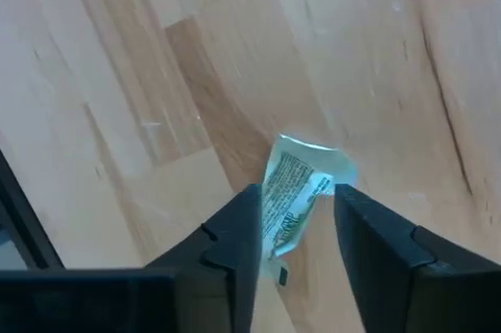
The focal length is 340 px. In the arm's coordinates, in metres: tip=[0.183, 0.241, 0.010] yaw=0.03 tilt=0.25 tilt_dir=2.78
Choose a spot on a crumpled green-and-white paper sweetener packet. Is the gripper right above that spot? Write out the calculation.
Crumpled green-and-white paper sweetener packet: pixel (294, 193)
Where the gripper would land: (312, 185)
Error right in the picture ≈ -0.007 m
Error up in the picture ≈ -0.004 m
Picture right, in the arm's axes = (cos(yaw), sin(yaw)) = (cos(0.03), sin(0.03)) = (1.000, 0.030)
Picture up, in the arm's axes = (-sin(yaw), cos(yaw)) = (-0.030, 1.000)
Move = error right × picture right + error up × picture up = -0.007 × (1.000, 0.030) + (-0.004) × (-0.030, 1.000) = (-0.007, -0.004) m
Goal = tip + move = (0.183, 0.241) + (-0.007, -0.004) = (0.176, 0.237) m
Length of the move = √((-0.007)² + (-0.004)²) = 0.008 m
Lined up (within 0.02 m)? 0.008 < 0.02, so yes
